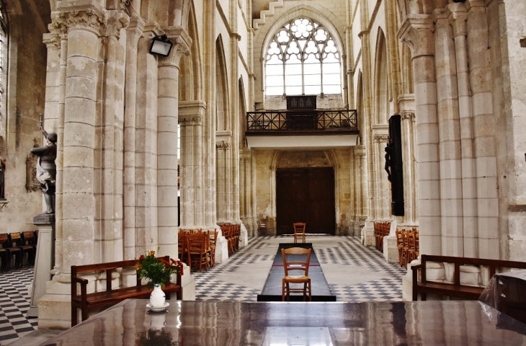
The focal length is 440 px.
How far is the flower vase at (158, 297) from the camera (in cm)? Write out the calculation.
Edge pixels: (159, 284), (155, 307)
Actual size ≈ 18.2 cm
Apparent size = √((159 − 155)² + (307 − 284)²) = 23 px
Distance from the camera = focal length × actual size ÷ apparent size = 440 × 18.2 ÷ 23 = 348.2 cm
